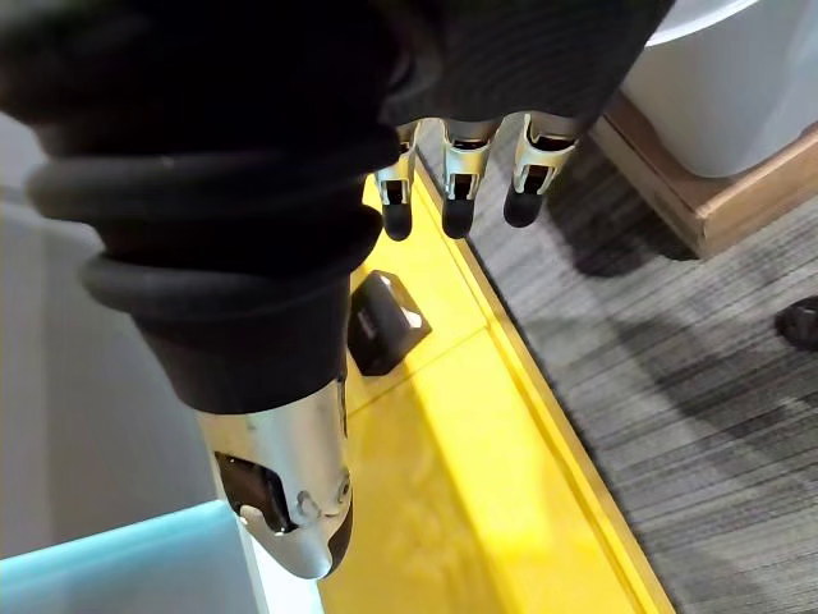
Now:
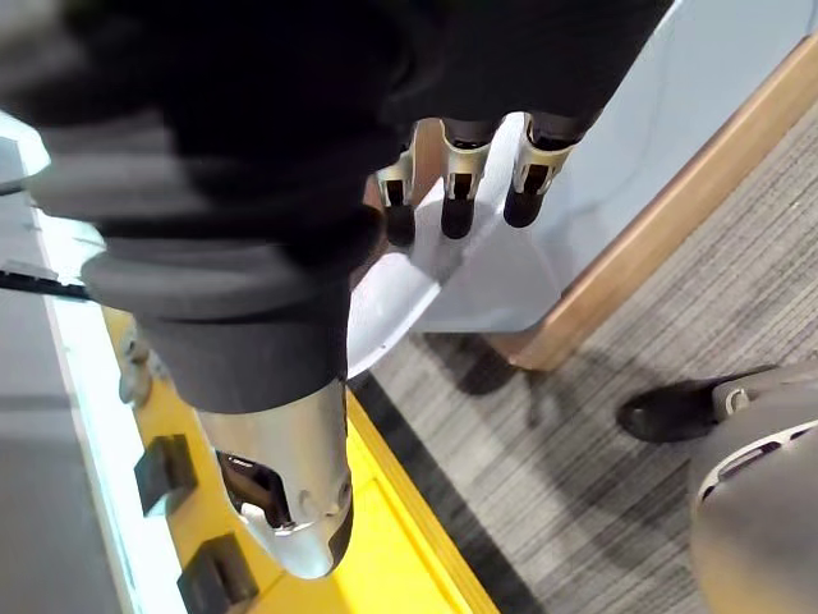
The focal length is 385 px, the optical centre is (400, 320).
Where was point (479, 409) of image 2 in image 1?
[597, 293]
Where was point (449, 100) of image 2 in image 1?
on the gripper
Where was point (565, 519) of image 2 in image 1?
[671, 417]
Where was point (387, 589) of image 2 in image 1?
[482, 432]
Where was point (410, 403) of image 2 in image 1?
[512, 279]
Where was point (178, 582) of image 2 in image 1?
hidden
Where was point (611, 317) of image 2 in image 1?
[804, 205]
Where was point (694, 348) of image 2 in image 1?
out of view
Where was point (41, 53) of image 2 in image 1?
on the gripper
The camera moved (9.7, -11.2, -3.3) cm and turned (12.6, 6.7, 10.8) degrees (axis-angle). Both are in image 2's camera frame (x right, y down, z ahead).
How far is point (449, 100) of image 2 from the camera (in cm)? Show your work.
Same point in image 1: it moves with the camera, so can't triangulate
Depth ≈ 6.1 cm
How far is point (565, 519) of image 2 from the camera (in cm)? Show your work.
Same point in image 1: (671, 417)
Lens distortion: small
Without the rotation = (671, 417) rotated by (-12.6, -6.7, -10.8) degrees = (644, 452)
Shift in x = 644 − 565 = 79 px
Pixels from centre = 644 − 400 = 244 px
Depth = (focal length × move right − pixels from centre × move ahead) ÷ shift = (385 × 9.7 − 244 × (-3.3)) ÷ 79 = (3734.5 − (-805.2)) ÷ 79 = 4539.7 ÷ 79 = 57.5 cm
